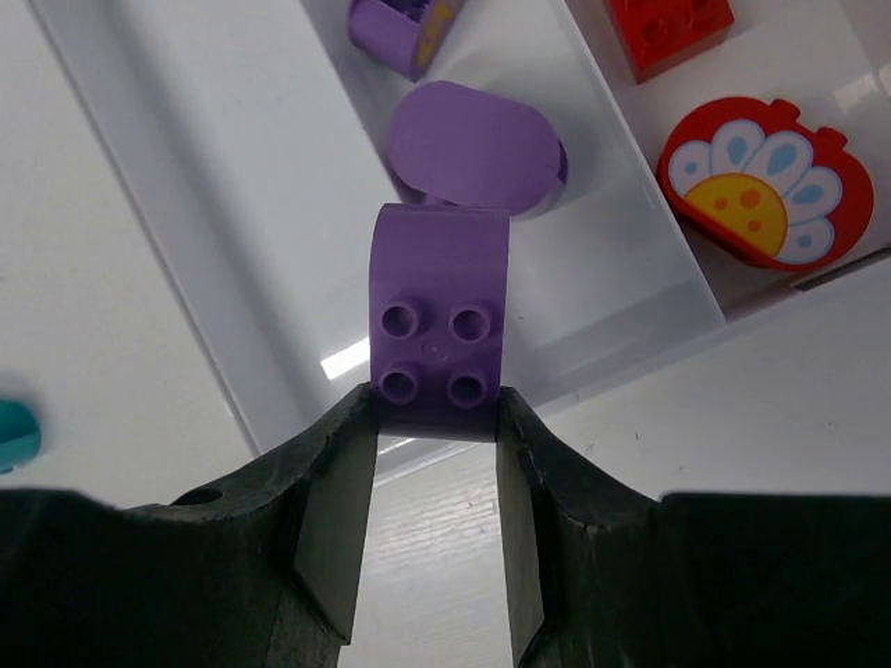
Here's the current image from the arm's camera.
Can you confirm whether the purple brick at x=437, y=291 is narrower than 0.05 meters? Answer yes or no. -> yes
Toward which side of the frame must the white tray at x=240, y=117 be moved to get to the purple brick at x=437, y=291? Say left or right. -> right
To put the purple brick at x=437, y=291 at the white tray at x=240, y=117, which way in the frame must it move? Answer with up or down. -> up
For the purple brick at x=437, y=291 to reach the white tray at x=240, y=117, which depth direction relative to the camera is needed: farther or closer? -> farther
